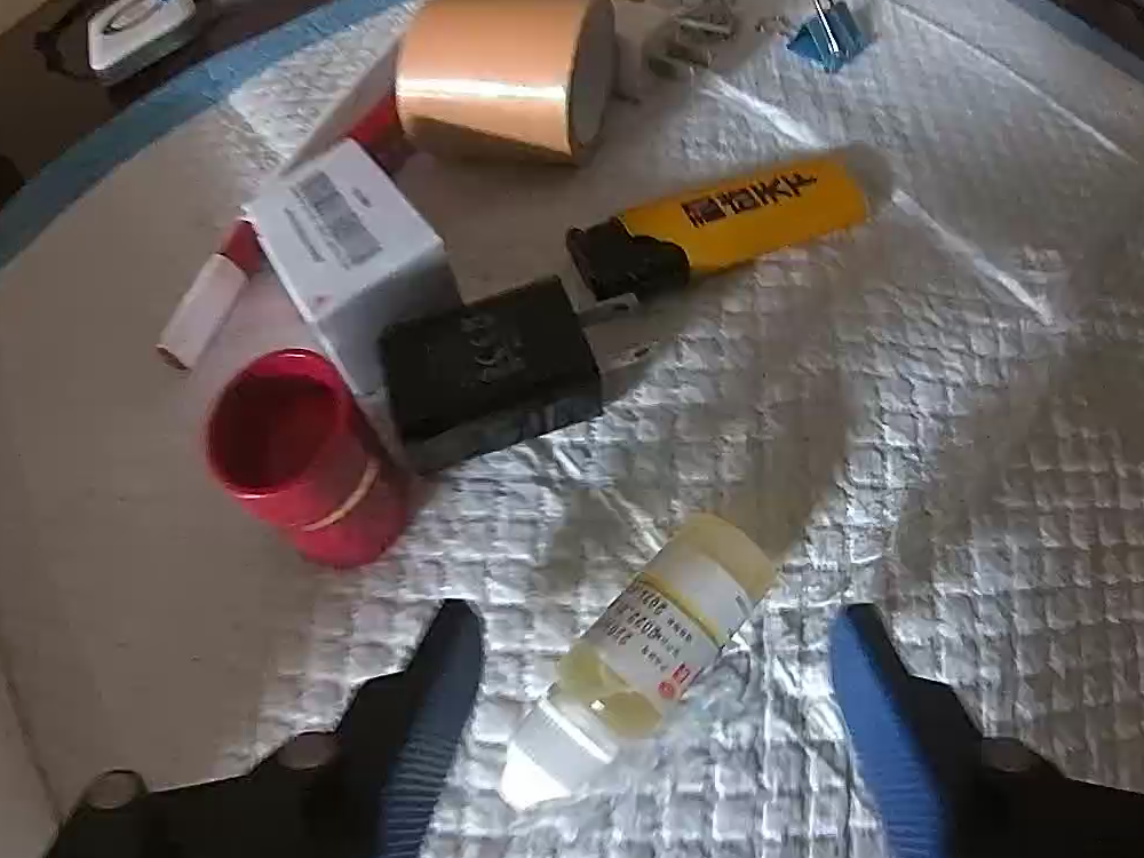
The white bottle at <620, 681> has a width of 21 mm.
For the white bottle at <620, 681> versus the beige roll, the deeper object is the beige roll.
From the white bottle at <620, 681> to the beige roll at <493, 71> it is 141 mm.
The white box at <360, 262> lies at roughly 131 mm from the camera.
